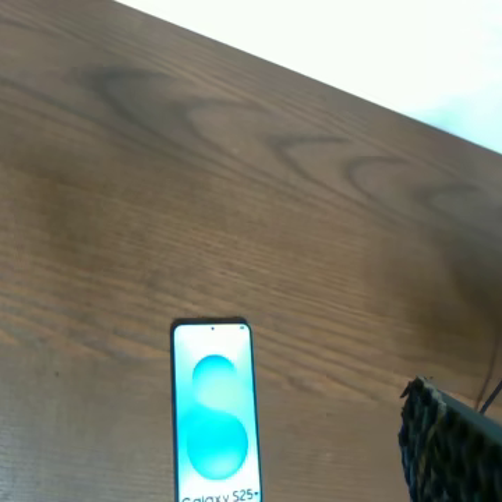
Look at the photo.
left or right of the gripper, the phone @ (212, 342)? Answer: right
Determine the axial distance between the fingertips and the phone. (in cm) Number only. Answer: 25.2
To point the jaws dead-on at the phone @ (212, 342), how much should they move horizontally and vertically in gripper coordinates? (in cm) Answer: right 1.4, down 17.4
